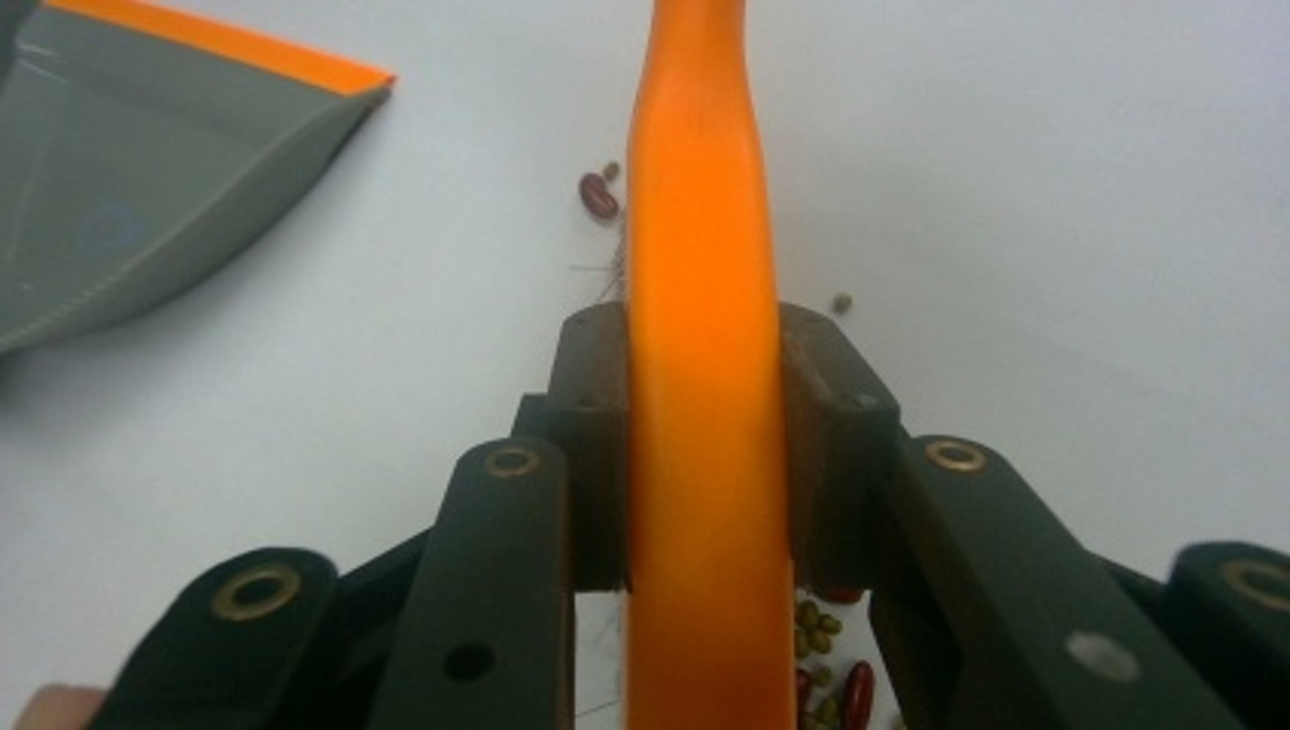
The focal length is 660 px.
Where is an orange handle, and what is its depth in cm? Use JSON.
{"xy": [710, 600], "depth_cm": 8.1}
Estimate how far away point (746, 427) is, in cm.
8.7
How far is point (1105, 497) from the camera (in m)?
0.139
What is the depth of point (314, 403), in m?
0.186
